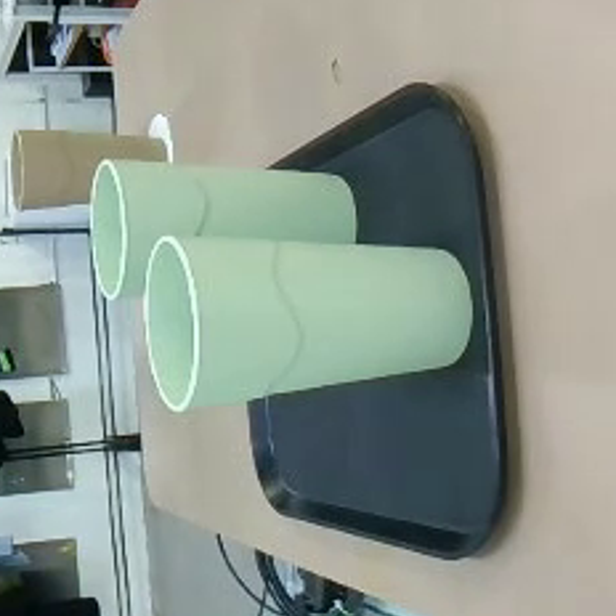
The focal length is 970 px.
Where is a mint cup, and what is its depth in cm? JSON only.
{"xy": [250, 317], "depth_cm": 44.5}
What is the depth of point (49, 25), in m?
3.23
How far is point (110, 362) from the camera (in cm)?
436.5
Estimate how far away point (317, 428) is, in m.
0.69
